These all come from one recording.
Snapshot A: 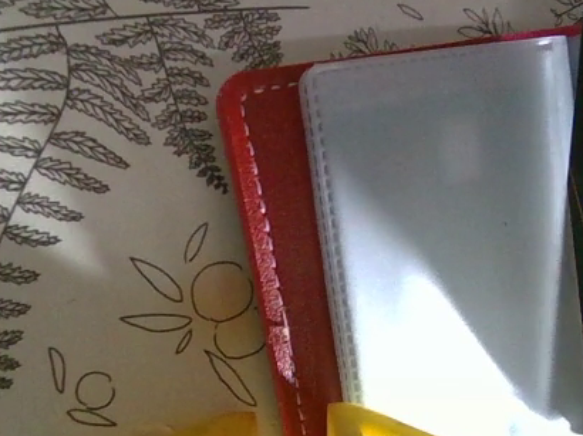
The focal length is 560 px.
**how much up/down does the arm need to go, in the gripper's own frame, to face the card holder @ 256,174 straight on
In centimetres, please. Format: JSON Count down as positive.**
{"down_cm": -4.2}

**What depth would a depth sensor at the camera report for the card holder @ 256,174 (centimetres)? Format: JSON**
{"estimate_cm": 8.6}

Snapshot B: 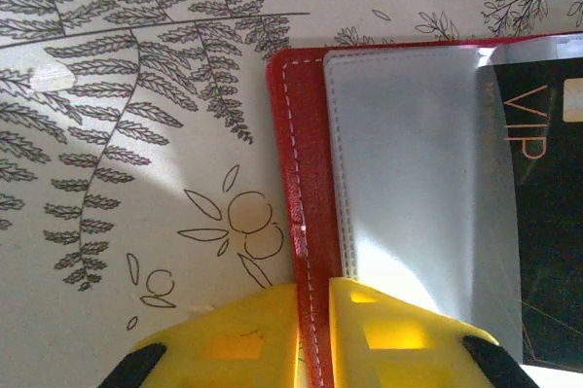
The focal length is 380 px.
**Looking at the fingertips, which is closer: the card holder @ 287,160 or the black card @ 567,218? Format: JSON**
{"estimate": "card holder"}

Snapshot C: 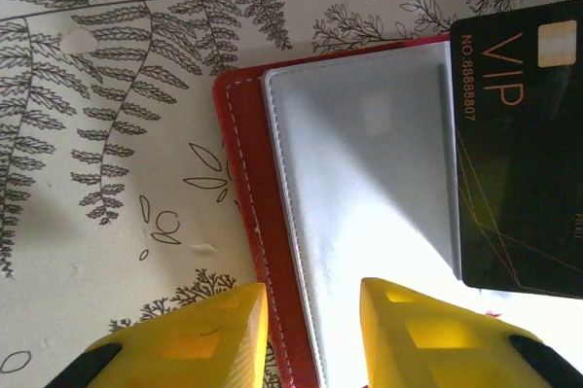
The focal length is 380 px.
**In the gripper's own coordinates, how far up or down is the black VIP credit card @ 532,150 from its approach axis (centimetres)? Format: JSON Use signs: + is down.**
{"down_cm": -3.1}

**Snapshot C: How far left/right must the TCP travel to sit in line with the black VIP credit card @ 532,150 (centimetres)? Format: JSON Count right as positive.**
{"right_cm": 5.8}

